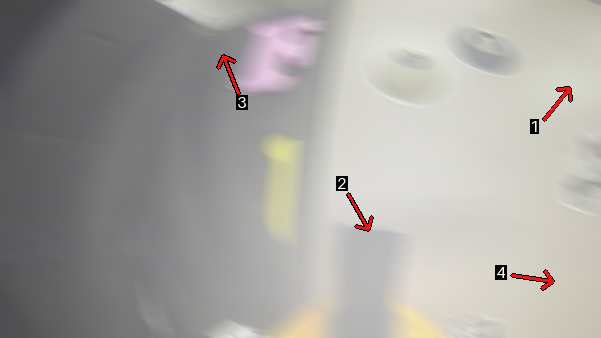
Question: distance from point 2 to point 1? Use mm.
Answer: ~186 mm.

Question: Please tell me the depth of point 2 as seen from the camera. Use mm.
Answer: ~108 mm.

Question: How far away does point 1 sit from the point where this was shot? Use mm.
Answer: ~97 mm.

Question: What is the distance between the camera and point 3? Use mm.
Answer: ~823 mm.

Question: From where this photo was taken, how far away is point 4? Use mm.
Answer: ~89 mm.

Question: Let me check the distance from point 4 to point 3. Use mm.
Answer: ~1022 mm.

